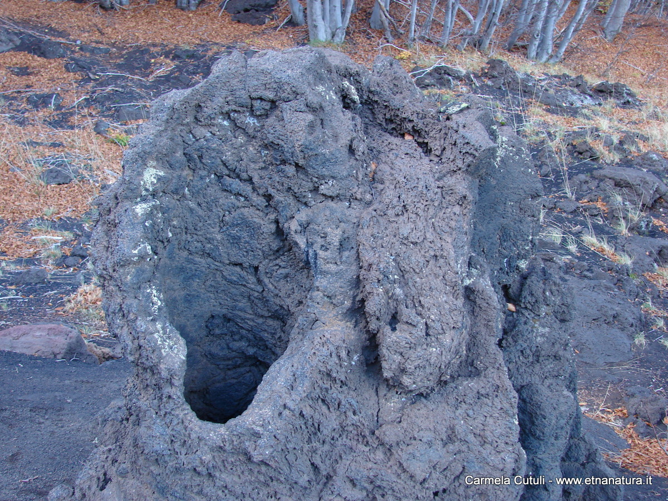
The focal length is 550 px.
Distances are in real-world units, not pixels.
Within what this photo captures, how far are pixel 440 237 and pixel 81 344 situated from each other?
3186mm

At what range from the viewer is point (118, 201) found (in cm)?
201

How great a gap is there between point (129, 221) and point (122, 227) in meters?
0.03

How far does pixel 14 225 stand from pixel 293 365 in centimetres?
564

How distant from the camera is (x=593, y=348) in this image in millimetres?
4816

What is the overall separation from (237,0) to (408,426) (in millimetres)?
12293

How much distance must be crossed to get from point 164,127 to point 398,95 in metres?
1.00

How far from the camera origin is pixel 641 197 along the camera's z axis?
699 centimetres

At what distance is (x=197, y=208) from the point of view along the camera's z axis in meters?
2.13

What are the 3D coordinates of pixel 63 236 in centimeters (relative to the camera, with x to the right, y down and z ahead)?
(-296, -15, 605)

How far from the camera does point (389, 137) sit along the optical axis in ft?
7.71

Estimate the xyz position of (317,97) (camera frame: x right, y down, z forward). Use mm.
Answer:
(-64, -579, 2092)

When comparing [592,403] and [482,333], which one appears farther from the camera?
[592,403]

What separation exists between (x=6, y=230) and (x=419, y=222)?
5.68m

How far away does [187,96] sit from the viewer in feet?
6.74

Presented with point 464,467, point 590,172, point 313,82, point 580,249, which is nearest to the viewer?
point 464,467

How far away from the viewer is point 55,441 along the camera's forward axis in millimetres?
2842

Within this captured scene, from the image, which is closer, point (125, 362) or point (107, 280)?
point (107, 280)

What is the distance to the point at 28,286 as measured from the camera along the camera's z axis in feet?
17.3

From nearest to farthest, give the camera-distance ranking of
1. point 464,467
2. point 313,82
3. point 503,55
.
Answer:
point 464,467 → point 313,82 → point 503,55

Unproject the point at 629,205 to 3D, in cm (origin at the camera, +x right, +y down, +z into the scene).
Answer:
(368, -56, 688)

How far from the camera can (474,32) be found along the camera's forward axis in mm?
11508

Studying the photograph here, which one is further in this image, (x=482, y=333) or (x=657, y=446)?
(x=657, y=446)
